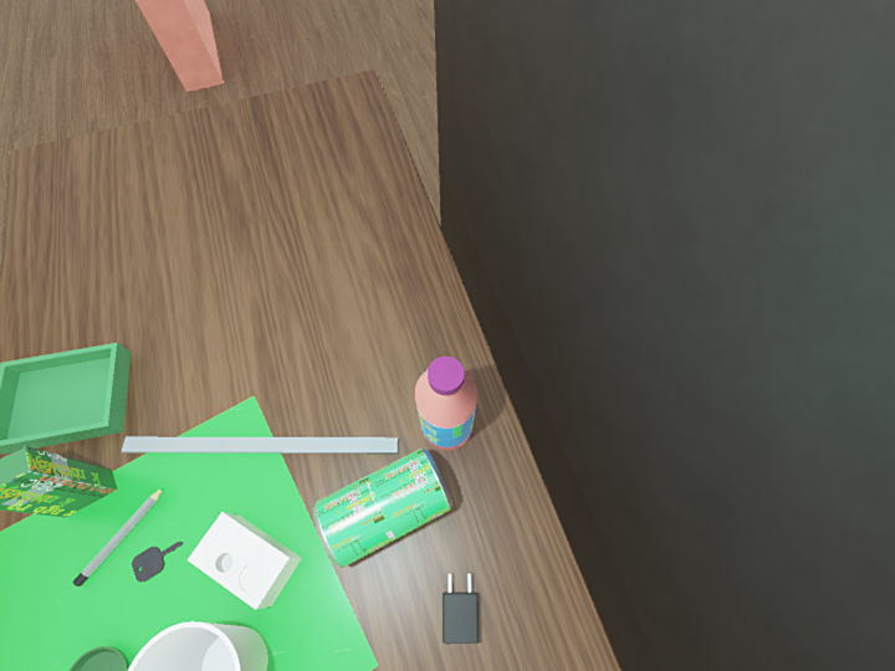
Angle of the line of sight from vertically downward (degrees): 25
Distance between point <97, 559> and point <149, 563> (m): 0.050
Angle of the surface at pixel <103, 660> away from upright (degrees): 89
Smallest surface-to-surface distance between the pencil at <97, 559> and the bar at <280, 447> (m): 0.037
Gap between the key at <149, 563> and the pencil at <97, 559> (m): 0.022
